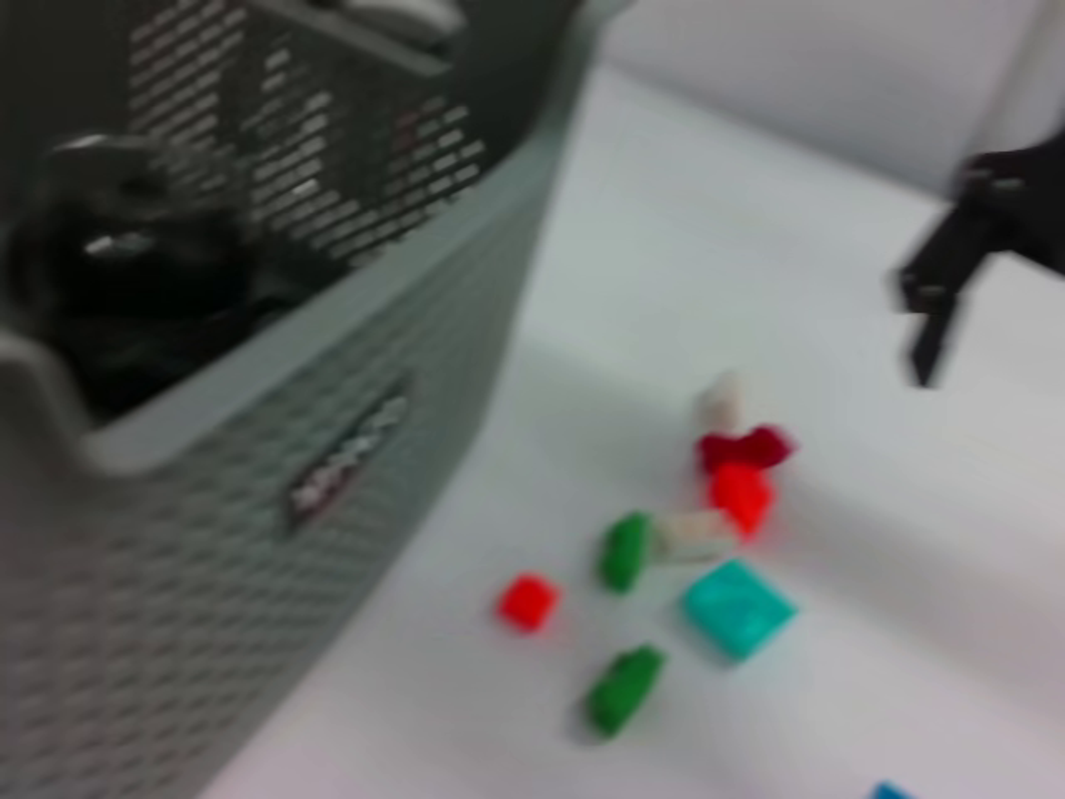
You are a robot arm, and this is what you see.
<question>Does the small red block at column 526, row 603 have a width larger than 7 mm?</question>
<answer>Yes</answer>
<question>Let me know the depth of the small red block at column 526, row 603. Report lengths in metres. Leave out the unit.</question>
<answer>0.362</answer>
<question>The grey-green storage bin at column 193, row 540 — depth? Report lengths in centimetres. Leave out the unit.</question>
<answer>20.6</answer>
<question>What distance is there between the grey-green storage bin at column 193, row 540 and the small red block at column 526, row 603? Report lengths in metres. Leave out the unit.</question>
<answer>0.175</answer>
